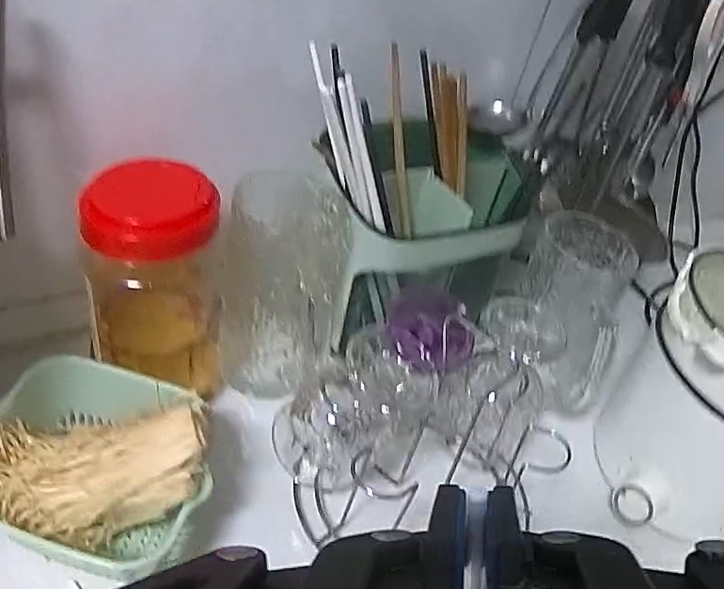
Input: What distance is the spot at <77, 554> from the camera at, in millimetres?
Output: 334mm
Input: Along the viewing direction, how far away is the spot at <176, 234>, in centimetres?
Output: 40.8cm
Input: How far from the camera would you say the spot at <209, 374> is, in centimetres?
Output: 49.9cm
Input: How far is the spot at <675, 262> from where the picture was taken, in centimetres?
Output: 82.6cm
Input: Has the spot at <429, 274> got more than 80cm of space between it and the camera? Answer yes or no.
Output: no
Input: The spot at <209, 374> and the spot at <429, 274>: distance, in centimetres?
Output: 17.5cm
